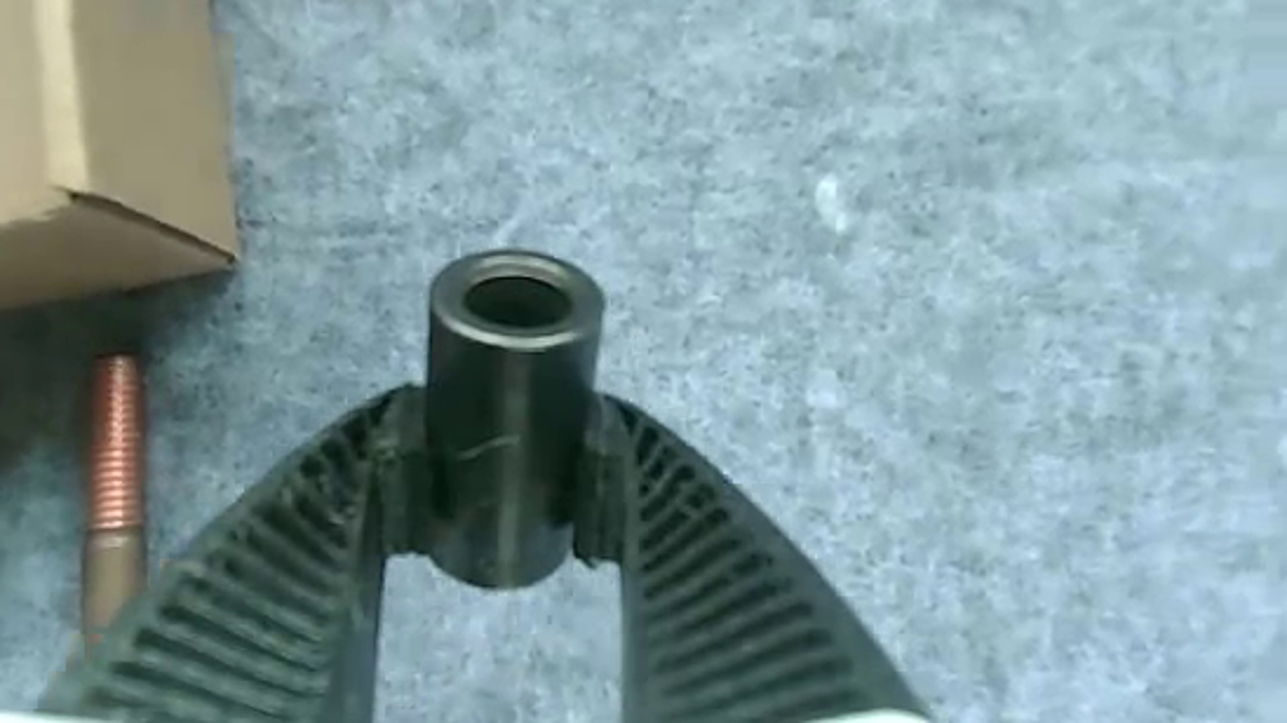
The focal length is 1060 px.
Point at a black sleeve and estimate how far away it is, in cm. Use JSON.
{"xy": [510, 386], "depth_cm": 10.6}
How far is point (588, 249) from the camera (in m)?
0.177
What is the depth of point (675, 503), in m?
0.105
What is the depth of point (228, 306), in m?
0.181
